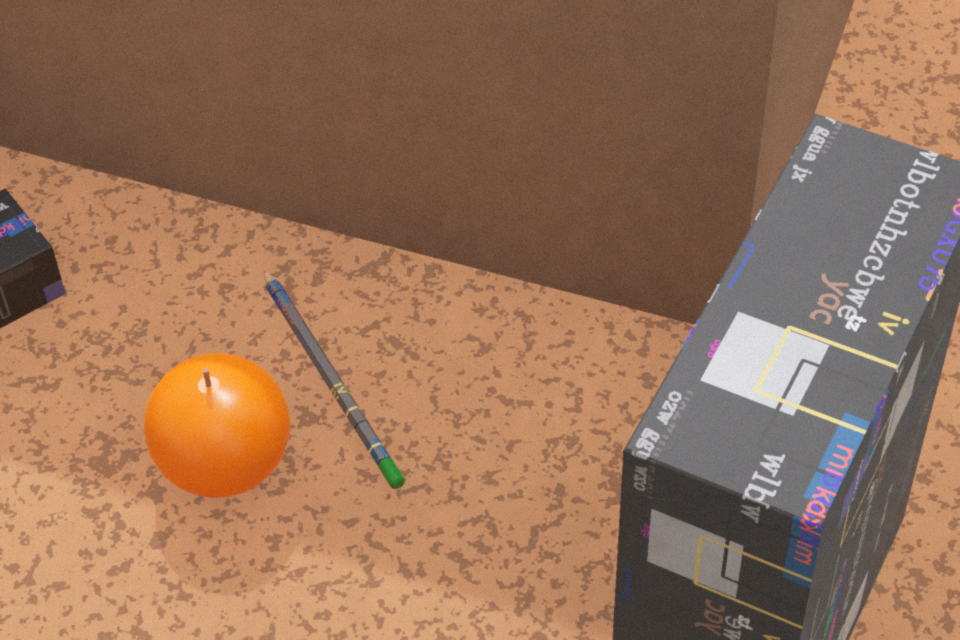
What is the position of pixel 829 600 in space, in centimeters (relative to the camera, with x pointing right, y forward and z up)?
(12.0, 68.1, -9.7)

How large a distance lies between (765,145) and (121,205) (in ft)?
1.08

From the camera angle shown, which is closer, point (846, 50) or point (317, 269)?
point (317, 269)

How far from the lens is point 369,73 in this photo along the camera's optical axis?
86.3cm

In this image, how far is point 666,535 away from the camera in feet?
2.07

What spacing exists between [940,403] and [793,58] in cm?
17.0

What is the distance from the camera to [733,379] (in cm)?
62.3

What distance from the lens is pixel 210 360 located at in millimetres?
840

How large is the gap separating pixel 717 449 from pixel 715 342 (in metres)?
0.04

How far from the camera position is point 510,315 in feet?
3.02

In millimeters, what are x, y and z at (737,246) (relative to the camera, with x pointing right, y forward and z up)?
(113, 865, 32)

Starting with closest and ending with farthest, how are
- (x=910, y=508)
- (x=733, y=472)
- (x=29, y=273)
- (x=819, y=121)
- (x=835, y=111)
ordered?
1. (x=733, y=472)
2. (x=819, y=121)
3. (x=910, y=508)
4. (x=29, y=273)
5. (x=835, y=111)

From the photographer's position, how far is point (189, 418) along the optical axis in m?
0.82

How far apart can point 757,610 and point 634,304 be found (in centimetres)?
30.0

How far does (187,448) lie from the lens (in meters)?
0.82

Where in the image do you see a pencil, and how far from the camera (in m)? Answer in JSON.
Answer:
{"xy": [335, 383], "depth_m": 0.891}

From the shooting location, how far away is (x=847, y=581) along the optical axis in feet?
2.35

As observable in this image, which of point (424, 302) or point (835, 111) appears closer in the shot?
point (424, 302)
